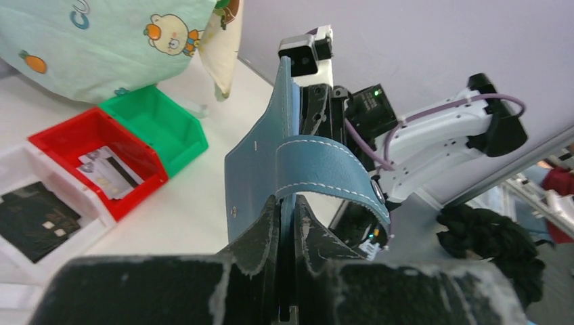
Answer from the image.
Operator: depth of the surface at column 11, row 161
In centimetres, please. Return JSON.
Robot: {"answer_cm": 44.1}
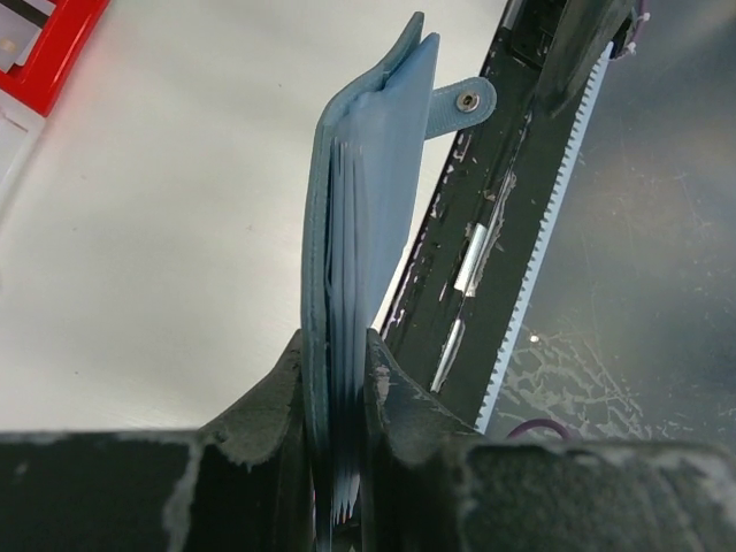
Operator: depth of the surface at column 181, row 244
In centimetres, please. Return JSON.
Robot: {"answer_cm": 40.8}
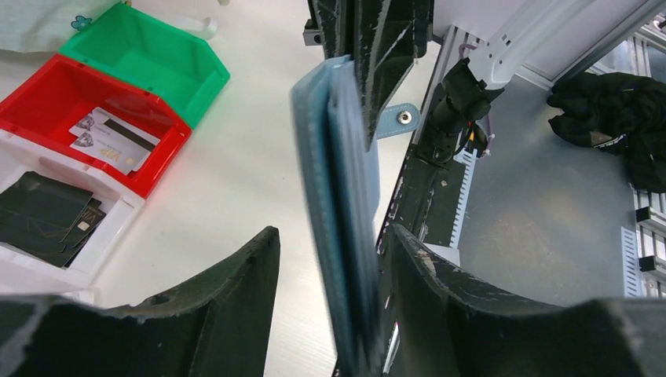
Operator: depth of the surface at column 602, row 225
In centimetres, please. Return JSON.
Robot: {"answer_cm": 67.0}
